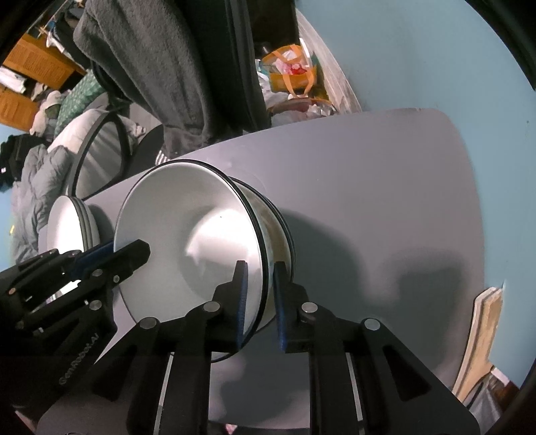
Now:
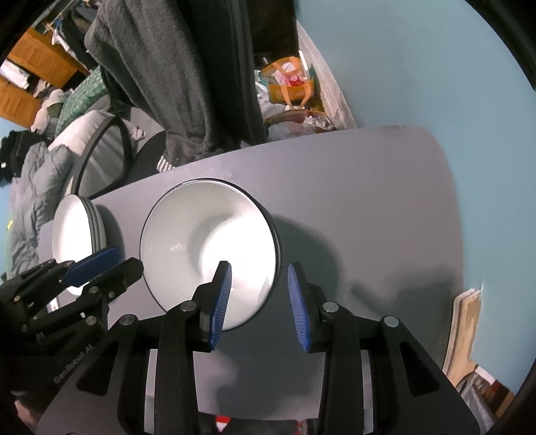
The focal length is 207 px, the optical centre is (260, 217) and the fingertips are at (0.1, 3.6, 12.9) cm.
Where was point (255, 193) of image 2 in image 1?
[257, 184]
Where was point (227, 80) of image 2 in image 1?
[224, 64]
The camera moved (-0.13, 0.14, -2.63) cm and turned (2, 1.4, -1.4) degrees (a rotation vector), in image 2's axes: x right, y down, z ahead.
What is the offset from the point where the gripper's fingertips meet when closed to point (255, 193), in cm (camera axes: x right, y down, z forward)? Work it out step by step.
In image 1: (257, 184)
Lens distortion: small
With the camera's turn undone = (257, 184) rotated by (-2, -1.4, 1.4) degrees = (253, 191)
Parallax in x = 253 - 255 = -2 px, too small to triangulate
Estimated depth: about 21.9 cm
Right of the camera = (x - centre x) * depth / focal length = (255 - 260) * 21.9 / 207 = -0.5 cm
Down from the camera = (y - centre y) * depth / focal length = (193 - 217) * 21.9 / 207 = -2.5 cm
Offset = (right, down, depth) - fingertips = (-0.5, -2.5, 21.9) - (0.1, 3.6, 12.9) = (-0.6, -6.1, 9.0) cm
If I closed now, would that point be between the fingertips? no
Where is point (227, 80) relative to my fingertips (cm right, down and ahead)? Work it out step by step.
In image 1: (224, 64)
Lens distortion: too large to triangulate
Estimated depth: about 23.3 cm
Right of the camera: about -4.4 cm
Down from the camera: about -18.5 cm
Offset = (right, down, depth) - fingertips = (-4.4, -18.5, 23.3) - (0.1, 3.6, 12.9) = (-4.5, -22.1, 10.4) cm
If I closed now, would that point be between the fingertips? no
